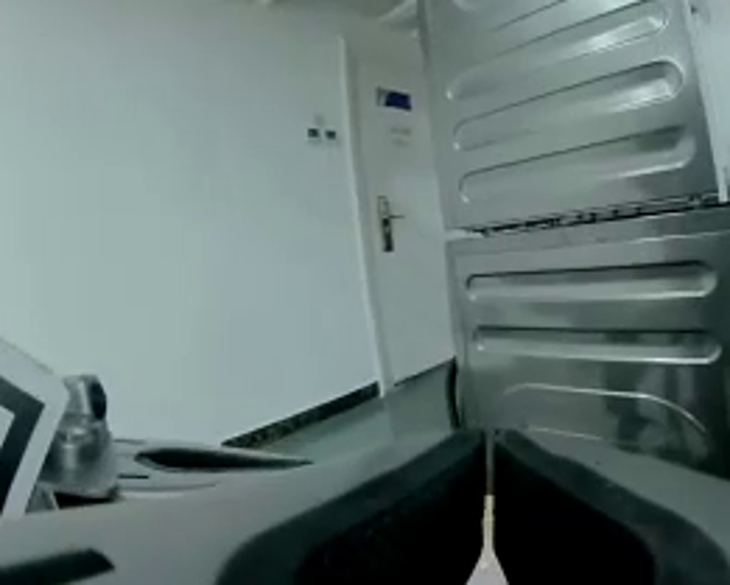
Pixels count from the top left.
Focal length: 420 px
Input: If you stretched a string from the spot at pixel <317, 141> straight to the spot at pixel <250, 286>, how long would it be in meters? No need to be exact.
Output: 0.8 metres
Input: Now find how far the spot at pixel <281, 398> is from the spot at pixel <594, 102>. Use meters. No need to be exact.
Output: 2.0 metres
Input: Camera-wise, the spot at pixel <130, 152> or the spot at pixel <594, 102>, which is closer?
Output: The spot at pixel <594, 102>
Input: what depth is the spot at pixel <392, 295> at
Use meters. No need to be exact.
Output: 2.5 metres
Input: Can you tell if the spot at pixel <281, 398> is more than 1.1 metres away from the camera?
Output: Yep
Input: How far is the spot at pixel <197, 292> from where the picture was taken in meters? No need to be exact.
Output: 1.9 metres
